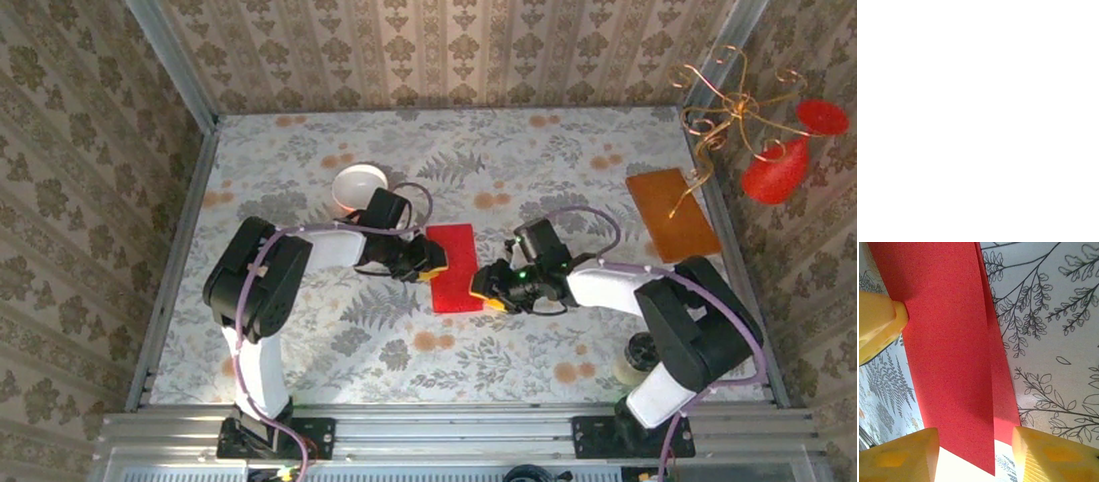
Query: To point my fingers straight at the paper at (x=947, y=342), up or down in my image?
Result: up
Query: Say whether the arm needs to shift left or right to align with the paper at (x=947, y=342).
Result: left
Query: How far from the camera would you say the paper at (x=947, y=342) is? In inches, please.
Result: 4.7
